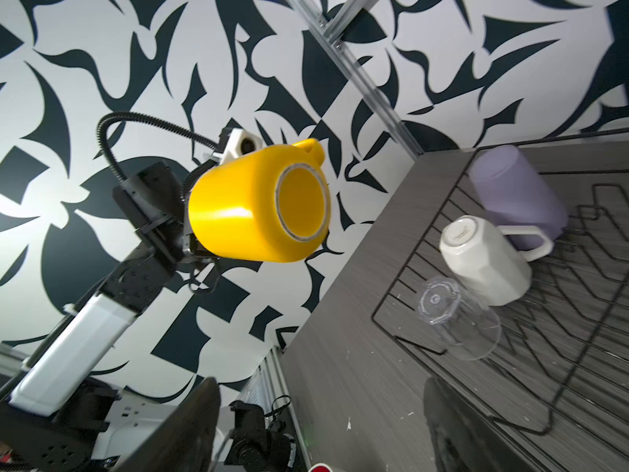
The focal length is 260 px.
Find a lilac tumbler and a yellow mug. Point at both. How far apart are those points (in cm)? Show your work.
Lilac tumbler: pixel (519, 200), depth ≈ 33.2 cm
Yellow mug: pixel (259, 203), depth ≈ 17.6 cm
Gap across the image ≈ 28.9 cm
Depth gap = 33.2 - 17.6 = 15.6 cm
Distance = sqrt(gap across the image^2 + depth gap^2) = sqrt(28.9^2 + 15.6^2) = 32.8 cm
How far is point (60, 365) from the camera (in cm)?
34.4
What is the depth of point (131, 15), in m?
0.535
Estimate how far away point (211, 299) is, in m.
0.703
